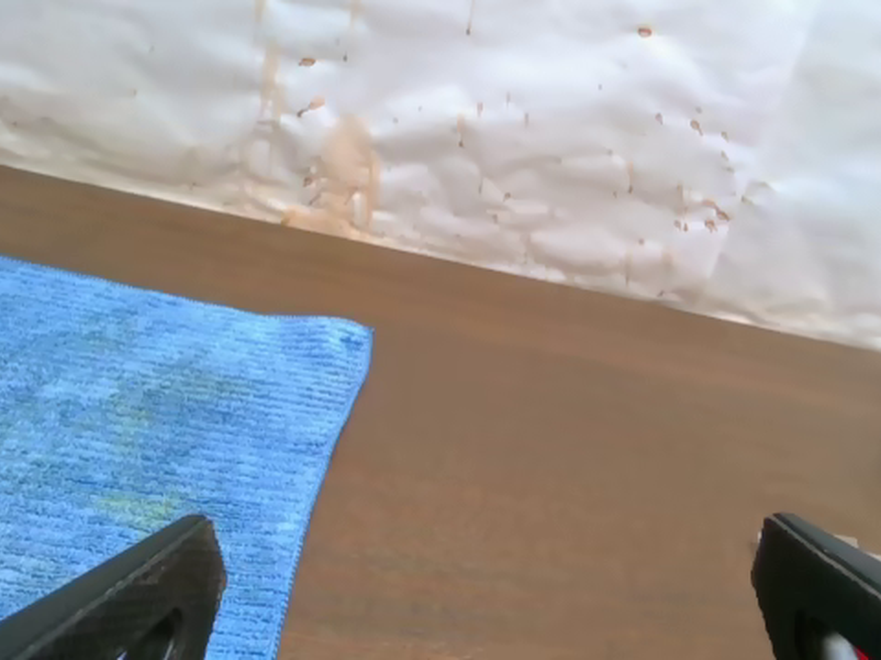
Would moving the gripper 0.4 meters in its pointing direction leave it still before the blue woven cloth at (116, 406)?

Nope

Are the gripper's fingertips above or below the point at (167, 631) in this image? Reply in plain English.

In the image, the gripper's fingertips are above the point at (167, 631).

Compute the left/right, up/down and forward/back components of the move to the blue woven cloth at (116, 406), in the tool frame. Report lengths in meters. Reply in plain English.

In the end effector's own frame, reaching the blue woven cloth at (116, 406) takes a move of 0.215 meters to the left, 0.112 meters down and 0.196 meters forward.

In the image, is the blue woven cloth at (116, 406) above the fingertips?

Yep.

